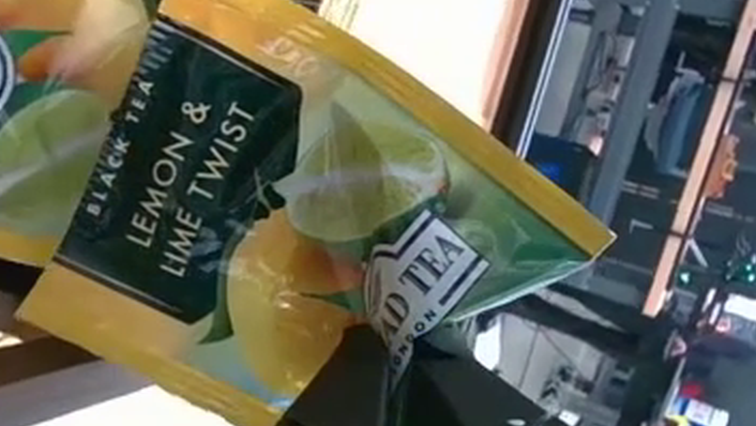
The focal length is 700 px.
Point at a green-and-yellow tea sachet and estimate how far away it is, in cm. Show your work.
Location: (305, 206)
Endpoints: (108, 134), (474, 313)
Size in the image = sqrt((474 - 108)**2 + (313 - 134)**2) = 407 px
Real size ~ 6.0 cm
Distance = focal length * real size / size in the image = 700 * 6.0 / 407 = 10.3 cm
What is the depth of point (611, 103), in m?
3.066
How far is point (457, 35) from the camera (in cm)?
33.9
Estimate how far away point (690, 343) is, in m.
3.259
